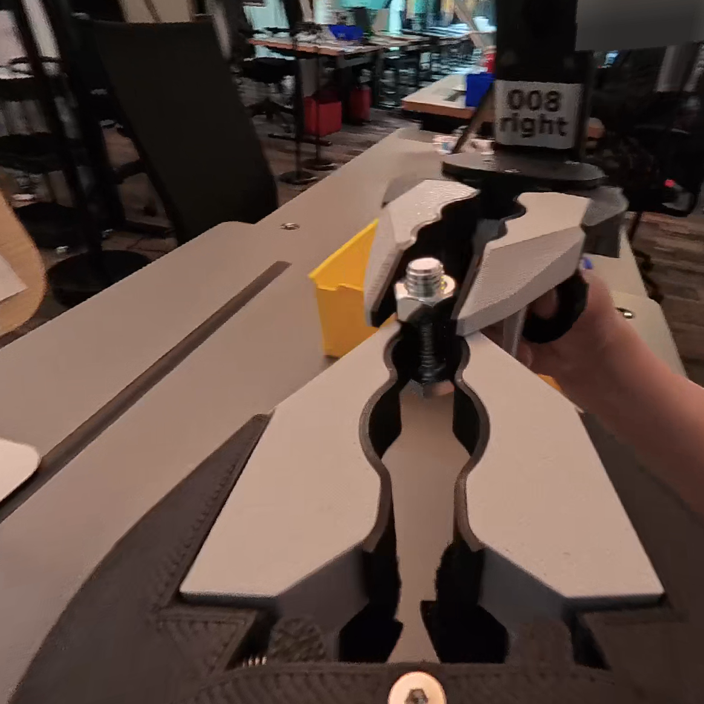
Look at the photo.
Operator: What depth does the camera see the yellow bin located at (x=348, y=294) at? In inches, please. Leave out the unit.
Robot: 20
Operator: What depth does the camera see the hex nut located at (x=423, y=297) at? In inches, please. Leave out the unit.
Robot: 5
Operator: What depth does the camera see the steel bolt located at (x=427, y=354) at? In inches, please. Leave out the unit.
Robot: 5
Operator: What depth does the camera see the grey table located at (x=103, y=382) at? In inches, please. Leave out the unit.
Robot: 21
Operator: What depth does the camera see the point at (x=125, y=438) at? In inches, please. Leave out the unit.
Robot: 19
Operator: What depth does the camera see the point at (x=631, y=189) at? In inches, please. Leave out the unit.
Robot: 76
